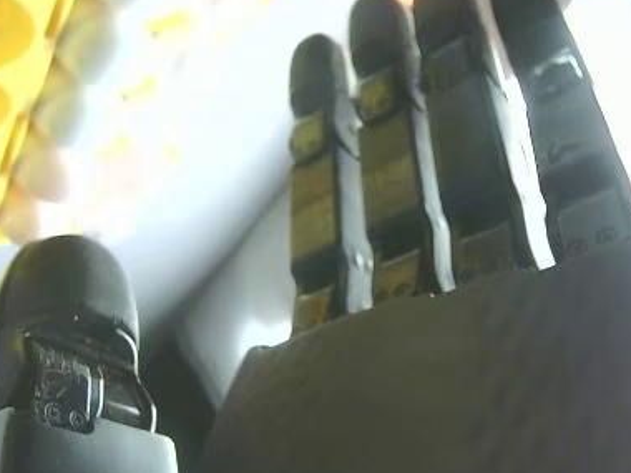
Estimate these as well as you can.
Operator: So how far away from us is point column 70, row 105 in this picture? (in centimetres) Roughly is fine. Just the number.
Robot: 22
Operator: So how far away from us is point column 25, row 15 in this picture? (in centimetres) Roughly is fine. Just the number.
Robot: 17
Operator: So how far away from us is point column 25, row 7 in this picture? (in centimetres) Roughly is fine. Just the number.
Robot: 17
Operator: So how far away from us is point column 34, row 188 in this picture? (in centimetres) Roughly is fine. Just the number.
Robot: 25
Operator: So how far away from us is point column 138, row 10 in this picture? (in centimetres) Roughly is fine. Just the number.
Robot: 19
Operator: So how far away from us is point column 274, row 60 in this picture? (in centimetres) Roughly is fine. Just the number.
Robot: 40
